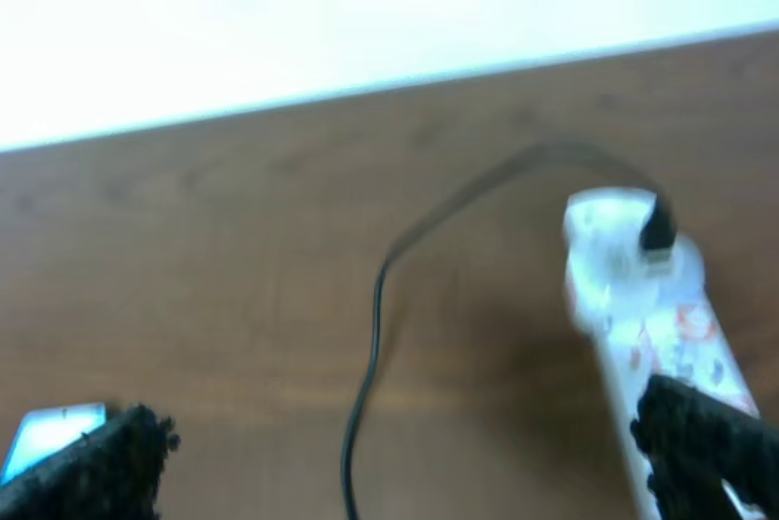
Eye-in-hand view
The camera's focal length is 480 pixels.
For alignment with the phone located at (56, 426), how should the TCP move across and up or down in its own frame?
23.3 cm to the left, then 17.5 cm down
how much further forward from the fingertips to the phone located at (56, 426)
Approx. 18.6 cm
